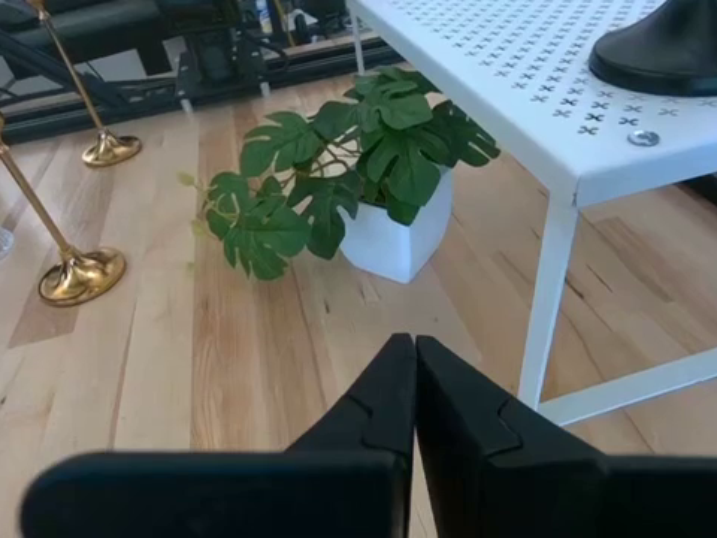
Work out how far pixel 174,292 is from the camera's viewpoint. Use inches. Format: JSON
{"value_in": 14.7}
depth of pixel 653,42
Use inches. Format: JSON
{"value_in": 7.4}
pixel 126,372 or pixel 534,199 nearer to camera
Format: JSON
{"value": "pixel 126,372"}
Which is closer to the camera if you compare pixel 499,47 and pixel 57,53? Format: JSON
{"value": "pixel 499,47"}
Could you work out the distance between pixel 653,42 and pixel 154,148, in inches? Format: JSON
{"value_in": 21.0}
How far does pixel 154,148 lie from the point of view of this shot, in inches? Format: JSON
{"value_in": 22.9}
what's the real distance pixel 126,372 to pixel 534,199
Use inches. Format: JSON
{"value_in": 13.2}
